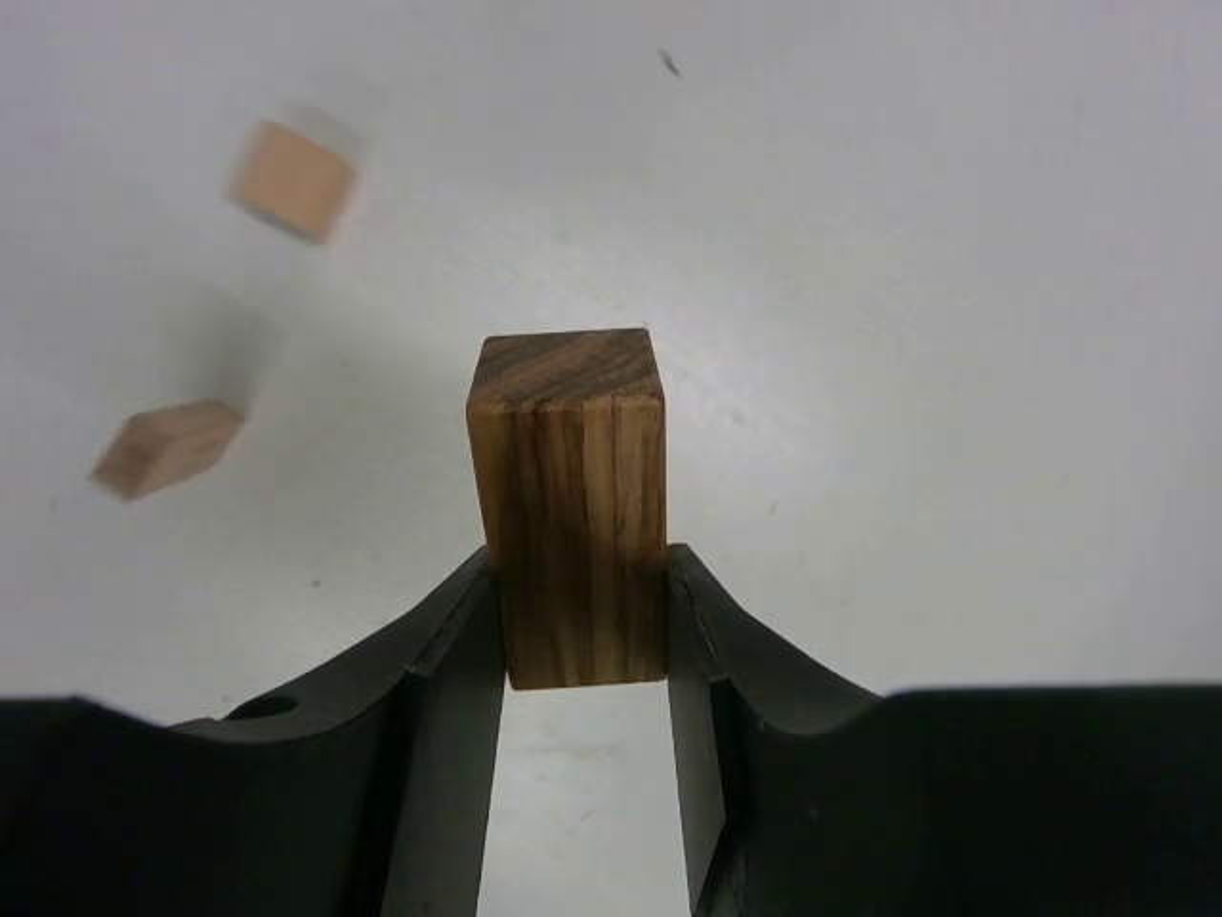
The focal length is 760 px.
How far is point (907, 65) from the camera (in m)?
0.331
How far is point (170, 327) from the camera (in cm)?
29.6
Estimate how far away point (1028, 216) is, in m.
0.351
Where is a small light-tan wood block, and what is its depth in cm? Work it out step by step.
Position in the image: (294, 182)
Opposite edges: (275, 221), (313, 144)
Size in the image = √((313 − 275)² + (221 − 144)²) = 86 px
Actual size ≈ 3.1 cm
Distance = focal length × actual size ÷ size in the image = 760 × 3.1 ÷ 86 = 27.4 cm
